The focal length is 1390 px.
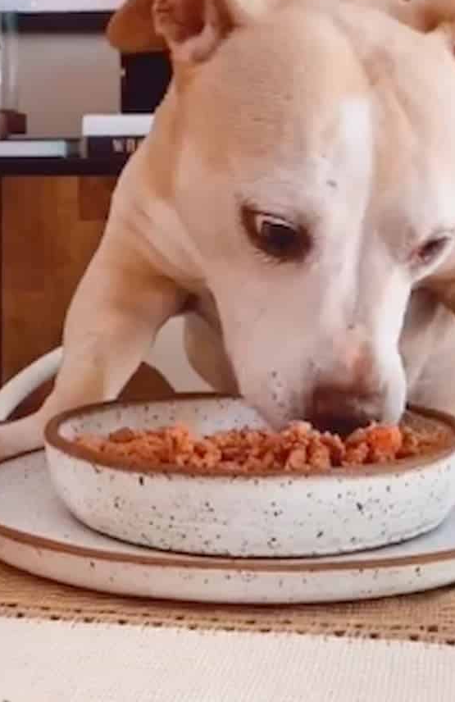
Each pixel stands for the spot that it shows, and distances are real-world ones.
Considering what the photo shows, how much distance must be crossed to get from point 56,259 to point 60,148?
6.0 inches

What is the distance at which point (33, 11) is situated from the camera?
211cm

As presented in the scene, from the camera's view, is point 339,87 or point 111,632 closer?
point 111,632

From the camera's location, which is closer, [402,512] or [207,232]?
[402,512]

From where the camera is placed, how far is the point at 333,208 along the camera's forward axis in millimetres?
786

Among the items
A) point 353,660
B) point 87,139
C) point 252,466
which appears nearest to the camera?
point 353,660

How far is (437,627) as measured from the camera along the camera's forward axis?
51cm

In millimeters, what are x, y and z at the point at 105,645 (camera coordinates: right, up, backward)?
(-41, -99, -480)

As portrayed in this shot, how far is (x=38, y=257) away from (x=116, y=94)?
0.39 meters

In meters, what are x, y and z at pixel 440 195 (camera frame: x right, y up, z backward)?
(0.12, 0.09, -0.80)

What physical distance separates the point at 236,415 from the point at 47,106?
4.90 ft

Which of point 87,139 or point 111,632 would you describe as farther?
point 87,139

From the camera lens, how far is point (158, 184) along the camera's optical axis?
3.09 feet

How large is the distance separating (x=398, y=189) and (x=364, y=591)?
32cm

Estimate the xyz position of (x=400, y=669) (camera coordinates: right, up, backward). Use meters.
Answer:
(0.05, -0.10, -0.46)

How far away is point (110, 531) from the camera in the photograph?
55 centimetres

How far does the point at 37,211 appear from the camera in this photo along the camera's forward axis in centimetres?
186

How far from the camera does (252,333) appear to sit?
2.68 ft

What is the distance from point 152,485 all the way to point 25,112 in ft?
5.56

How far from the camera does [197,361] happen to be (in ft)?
3.75

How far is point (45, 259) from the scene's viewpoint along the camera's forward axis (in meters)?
1.88

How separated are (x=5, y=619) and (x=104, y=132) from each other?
55.0 inches

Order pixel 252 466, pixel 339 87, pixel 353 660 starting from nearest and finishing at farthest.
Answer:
pixel 353 660
pixel 252 466
pixel 339 87
